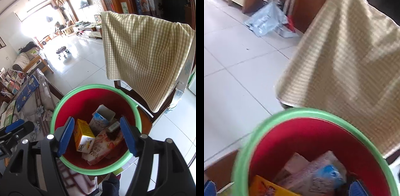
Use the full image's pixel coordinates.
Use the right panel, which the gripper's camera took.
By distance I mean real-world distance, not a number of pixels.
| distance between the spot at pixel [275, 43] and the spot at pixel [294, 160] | 1.7 metres |
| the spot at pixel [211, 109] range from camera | 1.1 metres |
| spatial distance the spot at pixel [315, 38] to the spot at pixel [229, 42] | 1.5 metres |
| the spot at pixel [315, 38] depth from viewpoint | 0.5 metres |
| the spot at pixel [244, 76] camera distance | 1.4 metres |
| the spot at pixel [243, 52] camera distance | 1.7 metres |
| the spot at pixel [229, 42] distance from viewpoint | 1.7 metres |
